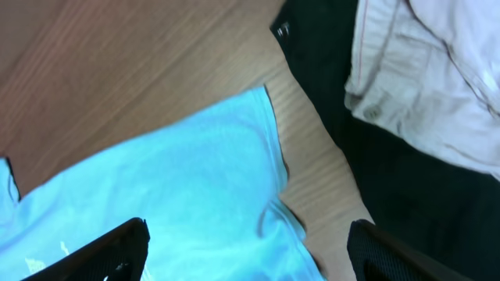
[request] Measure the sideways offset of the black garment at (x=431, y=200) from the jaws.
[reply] right 19.7 centimeters
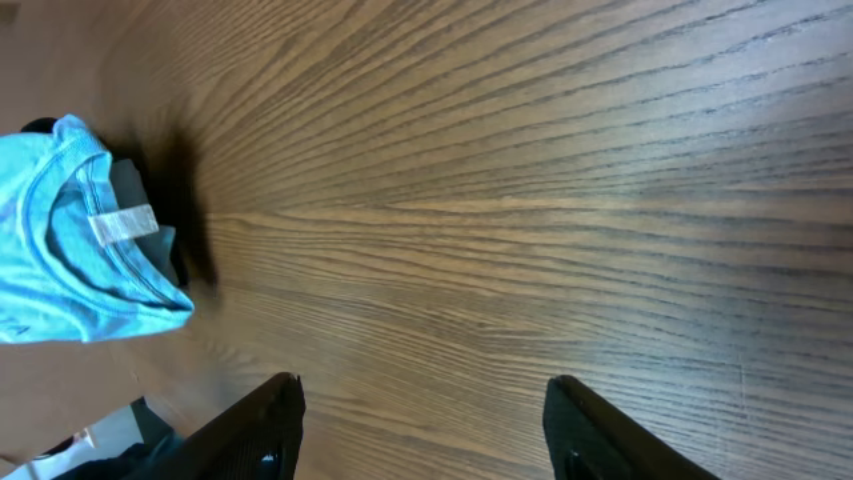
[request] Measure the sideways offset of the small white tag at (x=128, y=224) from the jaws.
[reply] left 27.5 centimeters
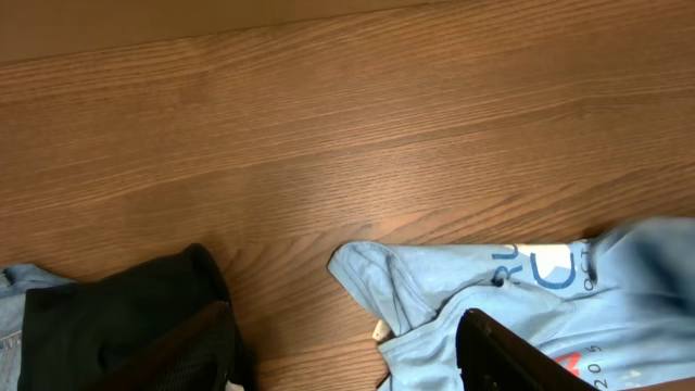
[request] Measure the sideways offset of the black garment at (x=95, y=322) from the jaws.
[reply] left 19.2 centimeters
